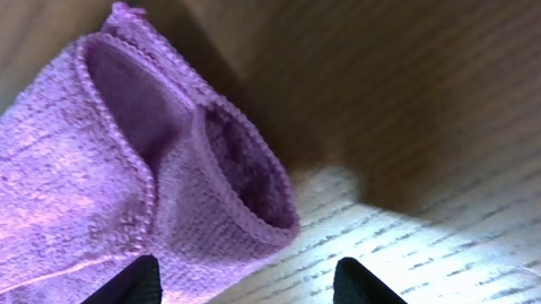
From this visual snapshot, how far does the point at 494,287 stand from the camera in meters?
0.109

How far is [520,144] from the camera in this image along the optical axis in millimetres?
99

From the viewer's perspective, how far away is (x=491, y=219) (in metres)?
0.105

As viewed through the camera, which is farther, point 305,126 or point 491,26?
point 305,126

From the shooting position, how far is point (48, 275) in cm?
14.1

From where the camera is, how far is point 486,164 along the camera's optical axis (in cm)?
10.2

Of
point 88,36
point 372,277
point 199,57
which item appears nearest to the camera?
point 372,277

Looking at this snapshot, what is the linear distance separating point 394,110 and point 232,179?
0.051 meters

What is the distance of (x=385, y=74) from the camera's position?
0.346ft

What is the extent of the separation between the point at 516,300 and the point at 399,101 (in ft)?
0.214

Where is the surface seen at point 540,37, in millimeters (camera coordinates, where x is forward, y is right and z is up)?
(92, 65, 28)

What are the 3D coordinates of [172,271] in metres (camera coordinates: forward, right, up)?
(0.108, -0.030, -0.036)

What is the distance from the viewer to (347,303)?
0.086 meters

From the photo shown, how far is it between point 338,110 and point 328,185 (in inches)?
0.96

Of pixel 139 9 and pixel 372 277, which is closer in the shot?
pixel 372 277

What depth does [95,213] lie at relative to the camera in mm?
121

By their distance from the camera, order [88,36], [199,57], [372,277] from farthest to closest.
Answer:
[199,57] → [88,36] → [372,277]

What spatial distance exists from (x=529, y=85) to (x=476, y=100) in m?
0.012

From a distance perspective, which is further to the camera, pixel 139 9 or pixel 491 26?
pixel 139 9

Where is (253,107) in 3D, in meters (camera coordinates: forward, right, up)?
(0.121, -0.006, 0.015)

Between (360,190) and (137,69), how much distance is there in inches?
3.09

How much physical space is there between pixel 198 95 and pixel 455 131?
0.241ft

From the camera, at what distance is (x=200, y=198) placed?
10.1cm
